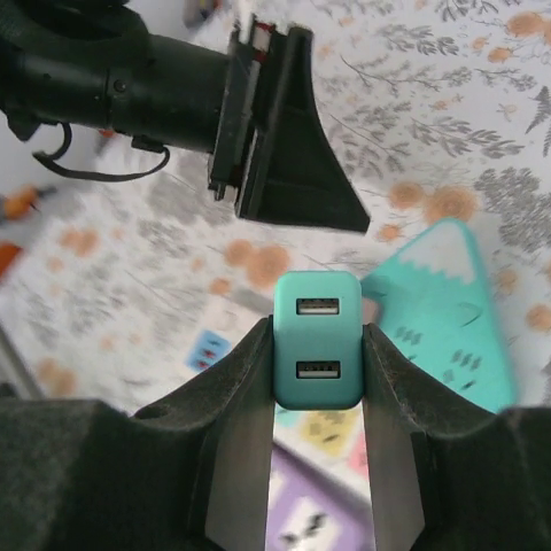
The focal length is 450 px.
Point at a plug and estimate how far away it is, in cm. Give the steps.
Location: (317, 344)
Endpoints: (316, 271), (318, 408)
Size in pixels = sqrt((318 - 316)^2 + (408 - 271)^2) = 137 px
Actual size: about 3.8 cm
Distance = focal length * actual size / size in pixels = 450 * 3.8 / 137 = 12.5 cm
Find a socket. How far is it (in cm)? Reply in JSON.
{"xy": [444, 310], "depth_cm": 30.1}
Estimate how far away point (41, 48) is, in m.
0.208
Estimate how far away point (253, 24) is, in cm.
21.8
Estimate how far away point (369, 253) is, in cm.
39.0
